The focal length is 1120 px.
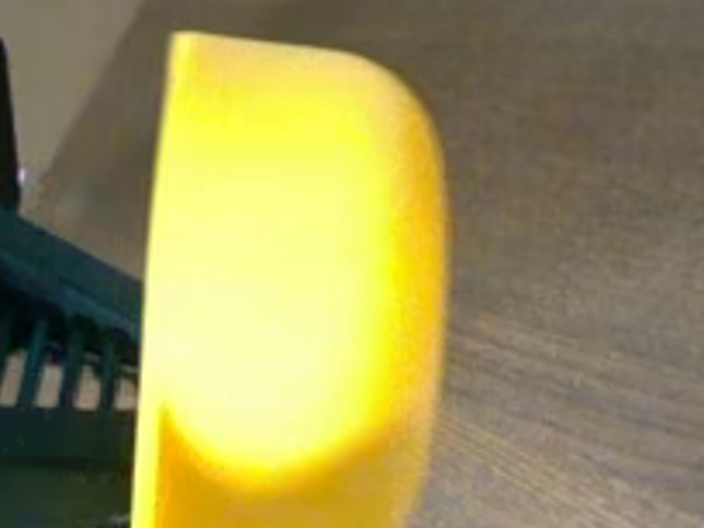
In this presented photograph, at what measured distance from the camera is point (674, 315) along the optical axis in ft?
1.193

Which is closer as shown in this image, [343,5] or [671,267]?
[671,267]

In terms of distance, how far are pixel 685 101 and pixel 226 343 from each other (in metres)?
0.339

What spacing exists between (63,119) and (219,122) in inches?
31.63

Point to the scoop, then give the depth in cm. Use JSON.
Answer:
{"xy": [291, 322], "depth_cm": 9.6}

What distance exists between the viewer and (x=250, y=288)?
0.096 m

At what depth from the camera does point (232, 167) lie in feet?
0.322

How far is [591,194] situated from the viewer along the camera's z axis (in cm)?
41.5

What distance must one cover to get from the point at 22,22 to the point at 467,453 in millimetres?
588

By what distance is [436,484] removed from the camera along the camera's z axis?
399mm

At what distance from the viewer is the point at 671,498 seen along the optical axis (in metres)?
0.332

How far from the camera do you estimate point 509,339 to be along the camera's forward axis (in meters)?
0.408

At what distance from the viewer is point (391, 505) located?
0.104m

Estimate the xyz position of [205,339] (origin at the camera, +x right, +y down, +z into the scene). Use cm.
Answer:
(-1.3, 0.6, 9.4)

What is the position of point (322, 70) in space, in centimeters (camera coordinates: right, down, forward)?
(-0.3, -1.8, 10.7)
